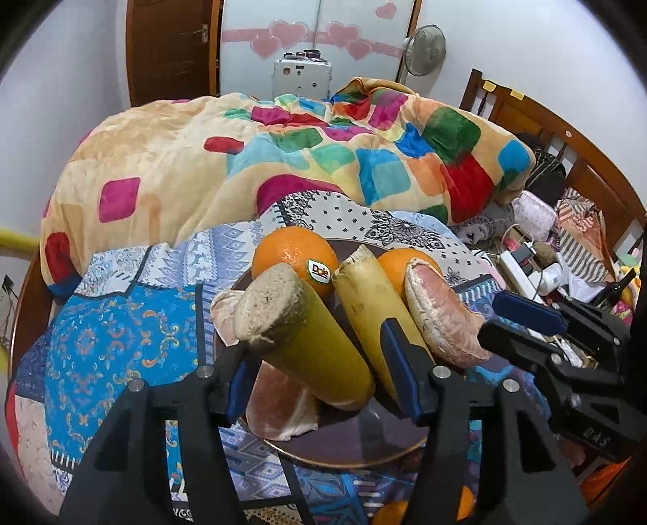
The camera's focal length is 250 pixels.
- am i right that the spot at pixel column 450, row 306 is further from camera than the spot at pixel column 445, row 91
- No.
- Which is closer: the spot at pixel column 229, row 412, the spot at pixel column 409, row 463? Reply in plain English.
- The spot at pixel column 229, row 412 is closer.
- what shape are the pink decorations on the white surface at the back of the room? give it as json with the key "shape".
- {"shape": "heart"}
- Please compute the straight-line distance between the plate seen at column 363, row 448 and the spot at pixel column 445, row 91. I need it in inches. Reply in plain English.
- I get 75.9 inches.
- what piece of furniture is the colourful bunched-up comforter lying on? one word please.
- bed
- What distance is the plate seen at column 363, row 448 from the camera at? I need it in inches. Reply in plain English.
- Roughly 4.7 inches.
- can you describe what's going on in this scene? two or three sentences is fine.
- a robot gripper is reaching over a bed where a plate holds oranges, thick yellowish-green pieces that look like banana, and pale pinkish peeled pieces. a colourful bunched-up comforter lies behind it on a blue patchwork cover, with a jumble of clutter to the right. a fan, a wooden door and a surface decorated with pink hearts are in the background.
